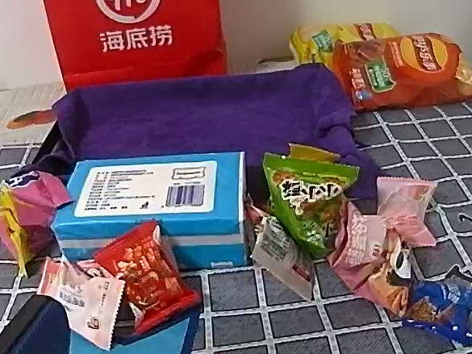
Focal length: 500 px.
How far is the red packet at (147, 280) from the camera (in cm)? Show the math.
Physical span ≈ 7.3 cm
Edges: (122, 235), (169, 319)
Apparent span = √((169 - 122)² + (319 - 235)²) = 96 px
Depth = focal length · physical span / apparent span = 500 · 7.3 / 96 = 38.0 cm
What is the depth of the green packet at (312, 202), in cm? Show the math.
Physical span ≈ 5.8 cm
Edges: (268, 188), (341, 212)
Apparent span = √((341 - 268)² + (212 - 188)²) = 77 px
Depth = focal length · physical span / apparent span = 500 · 5.8 / 77 = 37.7 cm
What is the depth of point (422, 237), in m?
0.401
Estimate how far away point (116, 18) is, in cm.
59.1
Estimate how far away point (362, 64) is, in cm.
60.6
